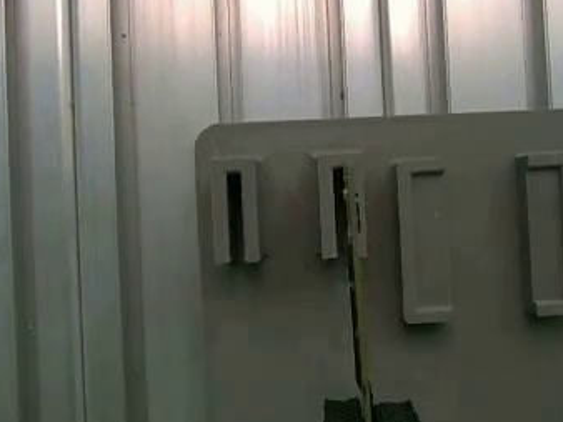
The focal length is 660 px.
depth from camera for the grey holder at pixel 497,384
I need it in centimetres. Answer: 24.4
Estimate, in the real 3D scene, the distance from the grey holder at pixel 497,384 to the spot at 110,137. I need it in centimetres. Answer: 17.2
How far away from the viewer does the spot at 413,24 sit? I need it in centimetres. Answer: 25.0
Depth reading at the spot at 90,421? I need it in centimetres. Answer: 25.6
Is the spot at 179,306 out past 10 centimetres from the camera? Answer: Yes.
